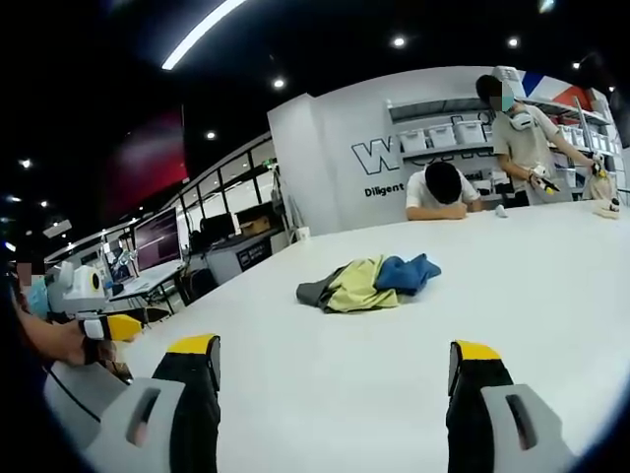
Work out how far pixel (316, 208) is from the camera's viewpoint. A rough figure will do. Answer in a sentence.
Pixel (316, 208) appears at a camera distance of 2.9m.

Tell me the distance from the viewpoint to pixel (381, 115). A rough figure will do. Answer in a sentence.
The picture puts pixel (381, 115) at a depth of 2.5m.

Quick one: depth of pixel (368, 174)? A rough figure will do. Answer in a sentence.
The depth of pixel (368, 174) is 2.8m.

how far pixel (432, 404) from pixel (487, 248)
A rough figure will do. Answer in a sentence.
Pixel (432, 404) and pixel (487, 248) sit about 0.5m from each other.

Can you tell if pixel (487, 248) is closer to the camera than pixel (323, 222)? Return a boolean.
True

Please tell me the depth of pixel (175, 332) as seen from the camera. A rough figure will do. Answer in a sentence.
The estimated depth of pixel (175, 332) from the camera is 0.4m.

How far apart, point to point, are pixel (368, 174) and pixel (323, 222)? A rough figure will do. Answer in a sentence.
Going straight from pixel (368, 174) to pixel (323, 222) covers 0.9m.

